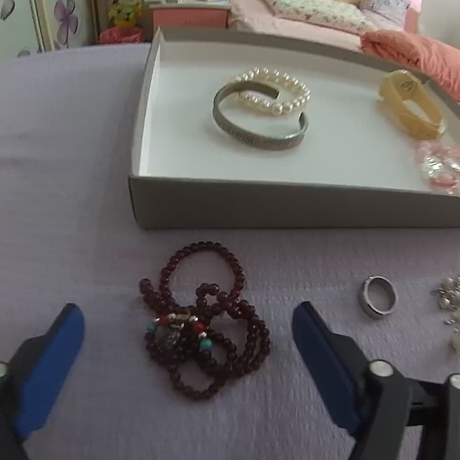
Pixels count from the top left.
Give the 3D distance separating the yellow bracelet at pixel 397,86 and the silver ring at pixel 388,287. 223 mm.
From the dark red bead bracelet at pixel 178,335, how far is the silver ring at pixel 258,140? 127 mm.
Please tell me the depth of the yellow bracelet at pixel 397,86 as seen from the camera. 228 mm.
